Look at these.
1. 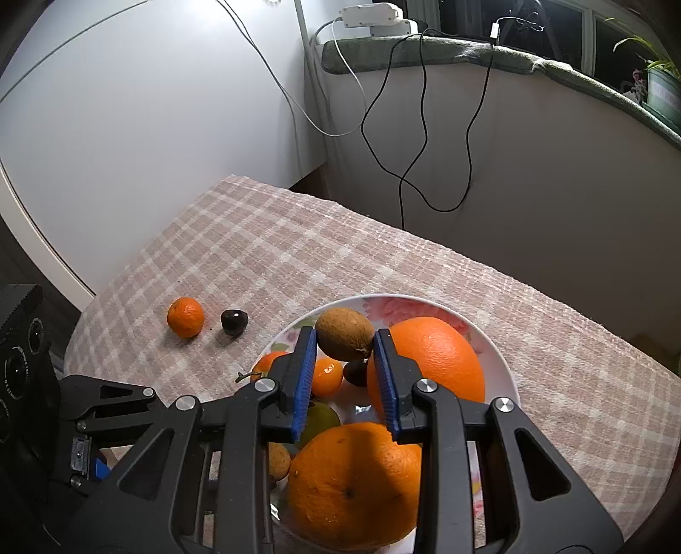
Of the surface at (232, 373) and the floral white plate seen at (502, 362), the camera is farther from the surface at (232, 373).
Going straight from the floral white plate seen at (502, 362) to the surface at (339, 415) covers 114mm.
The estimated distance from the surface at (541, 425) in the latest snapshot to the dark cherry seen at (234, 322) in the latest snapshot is 264mm.
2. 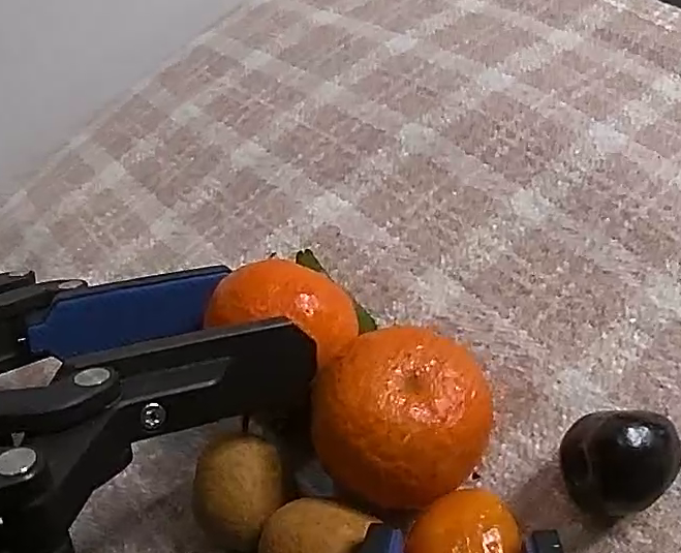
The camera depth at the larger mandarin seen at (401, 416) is 122mm.
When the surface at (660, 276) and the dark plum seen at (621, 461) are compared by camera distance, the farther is the surface at (660, 276).
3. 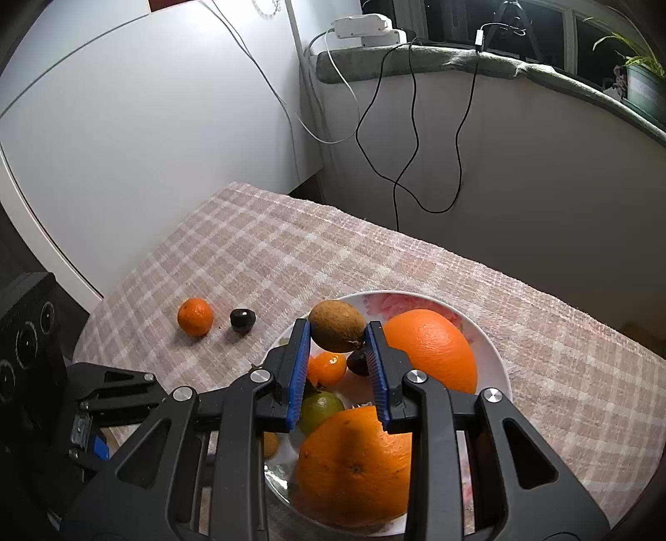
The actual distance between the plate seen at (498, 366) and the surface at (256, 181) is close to 548mm.
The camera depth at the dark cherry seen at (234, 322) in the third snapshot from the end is 208mm.
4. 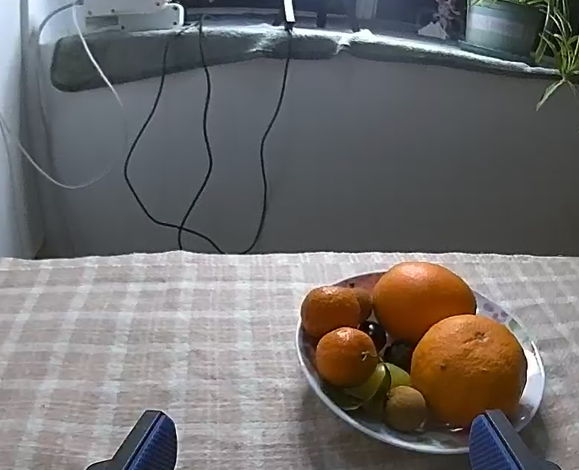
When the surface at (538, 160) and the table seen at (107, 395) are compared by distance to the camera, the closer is the table seen at (107, 395).
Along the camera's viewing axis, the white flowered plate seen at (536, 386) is 264mm out.
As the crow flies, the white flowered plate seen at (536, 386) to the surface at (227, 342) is 226mm.
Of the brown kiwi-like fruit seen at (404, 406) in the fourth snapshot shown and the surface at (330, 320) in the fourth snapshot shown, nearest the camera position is the brown kiwi-like fruit seen at (404, 406) in the fourth snapshot shown.
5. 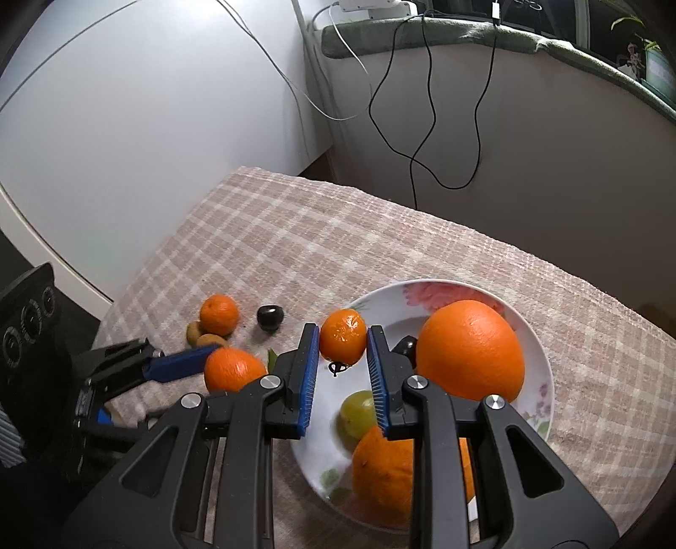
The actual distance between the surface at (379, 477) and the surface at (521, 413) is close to 105mm.
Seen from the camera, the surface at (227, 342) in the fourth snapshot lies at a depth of 339mm.
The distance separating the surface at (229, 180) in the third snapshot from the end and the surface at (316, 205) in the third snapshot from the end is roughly 250mm.
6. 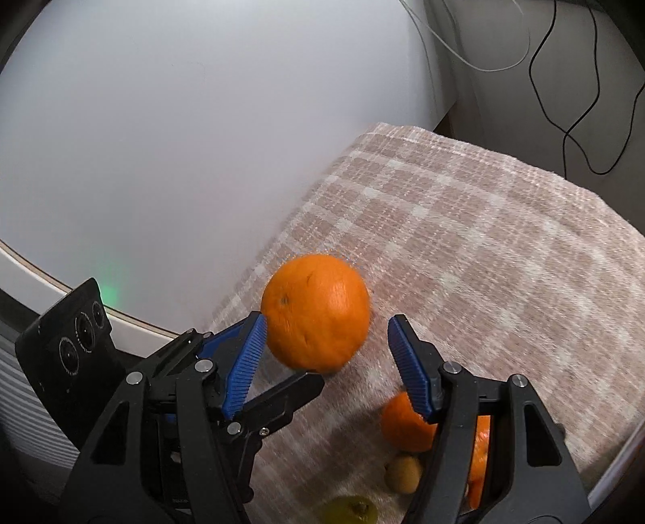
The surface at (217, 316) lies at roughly 231mm from the camera.
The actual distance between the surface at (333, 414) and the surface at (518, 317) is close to 133mm.
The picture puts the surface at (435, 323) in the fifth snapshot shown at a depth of 143mm.
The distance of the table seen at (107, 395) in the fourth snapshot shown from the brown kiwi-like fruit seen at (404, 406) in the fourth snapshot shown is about 197mm.
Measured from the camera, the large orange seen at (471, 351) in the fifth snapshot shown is 118mm away.
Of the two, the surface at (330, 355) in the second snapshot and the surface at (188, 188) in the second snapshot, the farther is the surface at (188, 188) in the second snapshot.
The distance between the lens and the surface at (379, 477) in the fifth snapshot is 91mm.
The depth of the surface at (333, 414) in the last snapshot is 139mm.
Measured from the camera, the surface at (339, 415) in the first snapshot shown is 161mm away.
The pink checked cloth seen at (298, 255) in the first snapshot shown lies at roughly 272mm from the camera.
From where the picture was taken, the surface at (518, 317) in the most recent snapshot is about 114mm away.
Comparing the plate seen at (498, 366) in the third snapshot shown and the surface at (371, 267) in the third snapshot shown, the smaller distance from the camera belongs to the plate seen at (498, 366) in the third snapshot shown.
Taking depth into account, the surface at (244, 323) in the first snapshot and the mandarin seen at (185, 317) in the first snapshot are 60mm apart.
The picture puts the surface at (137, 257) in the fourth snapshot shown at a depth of 434mm.
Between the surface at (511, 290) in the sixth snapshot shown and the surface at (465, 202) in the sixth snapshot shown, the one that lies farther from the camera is the surface at (465, 202) in the sixth snapshot shown.
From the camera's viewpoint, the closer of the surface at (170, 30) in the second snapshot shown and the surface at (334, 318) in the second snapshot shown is the surface at (334, 318) in the second snapshot shown.
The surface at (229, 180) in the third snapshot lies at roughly 479mm from the camera.
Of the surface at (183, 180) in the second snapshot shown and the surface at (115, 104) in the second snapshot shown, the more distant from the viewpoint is the surface at (115, 104) in the second snapshot shown.
